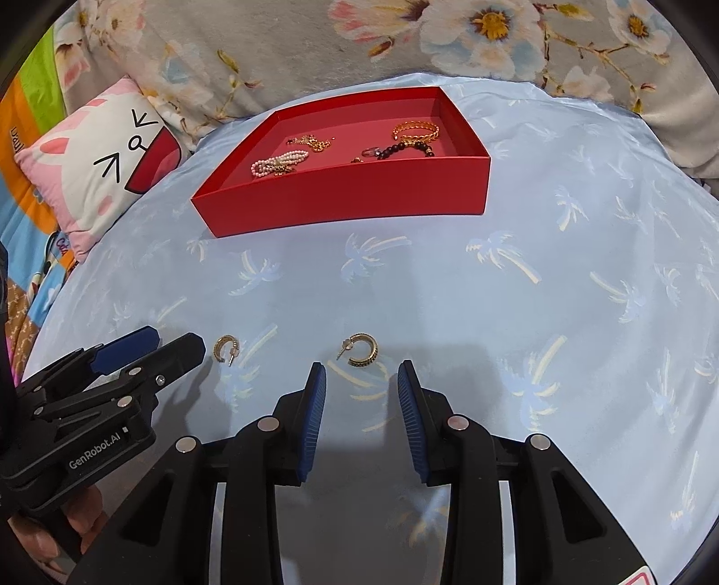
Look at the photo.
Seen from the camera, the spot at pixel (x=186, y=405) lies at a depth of 139 mm.
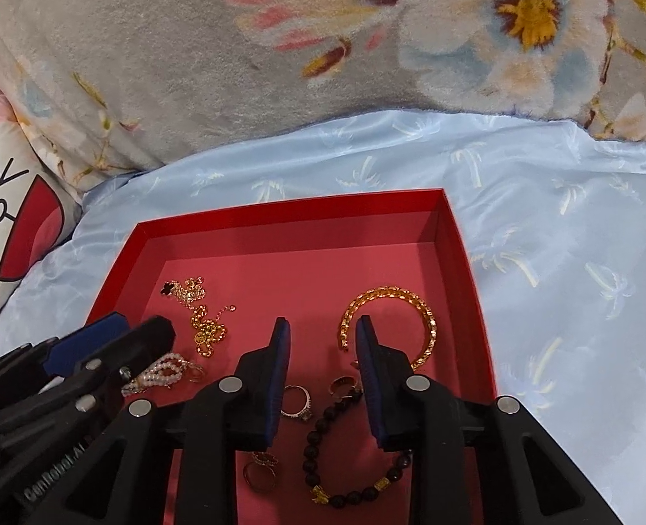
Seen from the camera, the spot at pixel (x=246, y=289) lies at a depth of 217 mm.
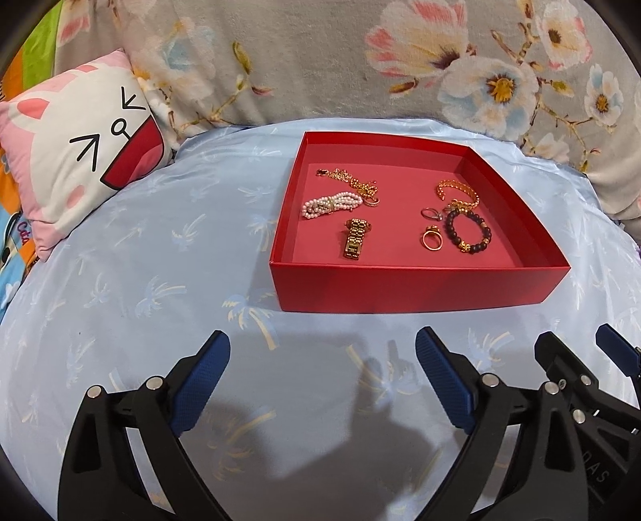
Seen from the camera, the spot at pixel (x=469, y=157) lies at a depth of 288 mm.
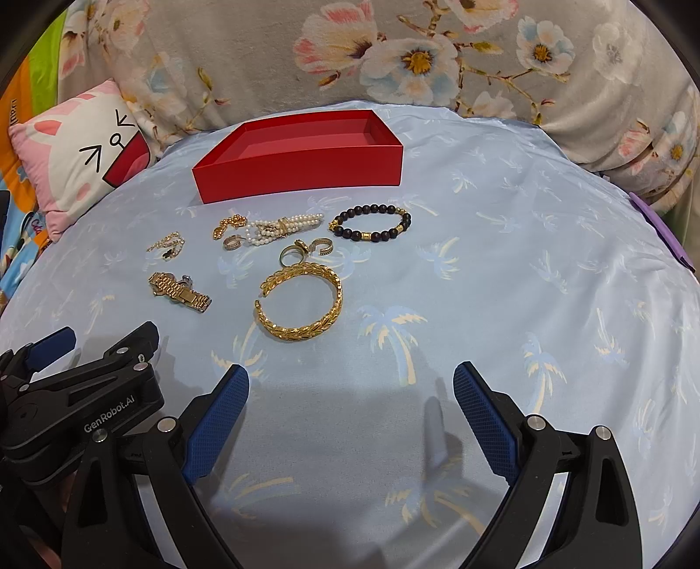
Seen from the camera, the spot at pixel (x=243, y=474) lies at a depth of 100 mm.
